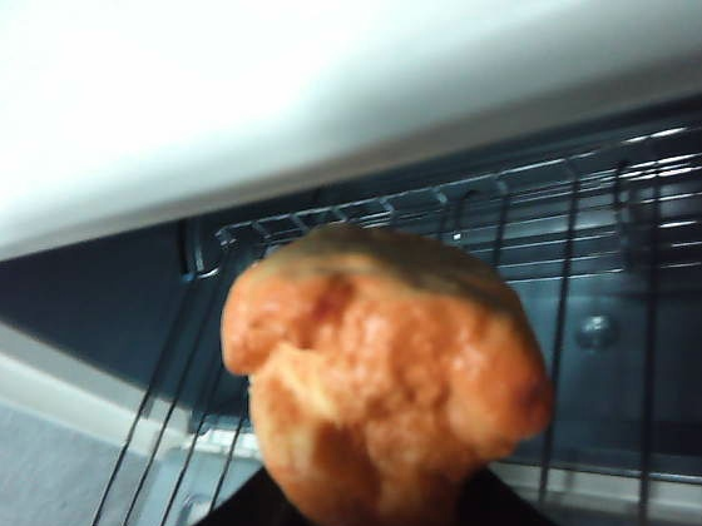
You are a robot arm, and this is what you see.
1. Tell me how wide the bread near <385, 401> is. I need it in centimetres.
Approximately 4.3 cm.
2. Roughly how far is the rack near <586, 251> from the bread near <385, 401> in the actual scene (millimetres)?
approx 174 mm
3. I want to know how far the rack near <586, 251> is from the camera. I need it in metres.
Estimated at 0.224 m.
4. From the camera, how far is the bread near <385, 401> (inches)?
Close to 2.9 in.
